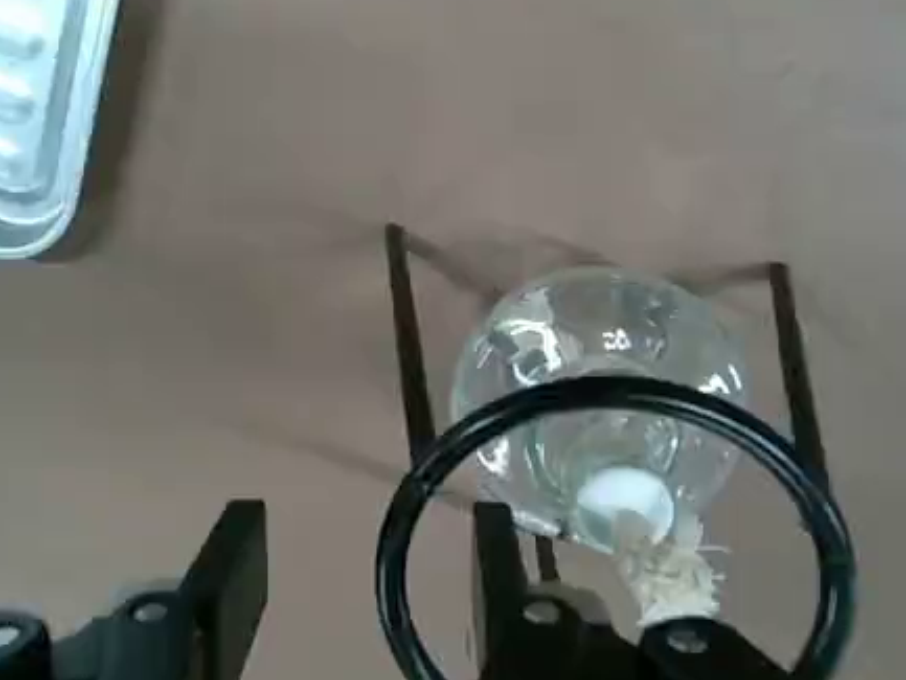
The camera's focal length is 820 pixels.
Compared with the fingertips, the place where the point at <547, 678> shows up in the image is lower.
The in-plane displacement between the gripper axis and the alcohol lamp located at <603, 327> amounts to 0.056 m right and 0.031 m up.
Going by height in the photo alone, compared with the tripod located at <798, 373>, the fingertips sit lower.
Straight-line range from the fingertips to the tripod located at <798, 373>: 0.152 m.
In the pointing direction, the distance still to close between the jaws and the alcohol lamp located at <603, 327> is 0.060 m.
